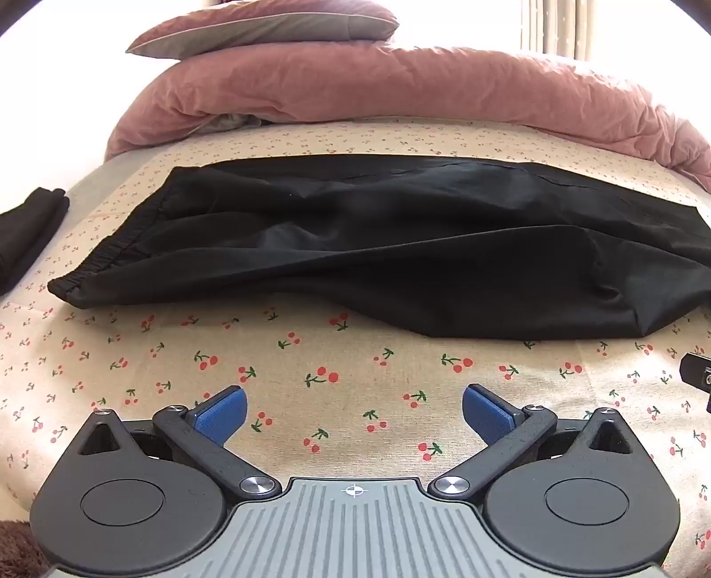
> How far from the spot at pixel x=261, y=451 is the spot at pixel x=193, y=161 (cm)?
52 cm
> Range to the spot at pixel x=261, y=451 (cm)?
15 cm from the camera.
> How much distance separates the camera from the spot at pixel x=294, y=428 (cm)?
Around 16 cm.
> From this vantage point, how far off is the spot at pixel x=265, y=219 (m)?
0.29 m, roughly.
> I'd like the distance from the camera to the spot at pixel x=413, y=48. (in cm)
Approximately 51 cm.
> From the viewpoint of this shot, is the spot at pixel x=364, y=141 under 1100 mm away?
Yes
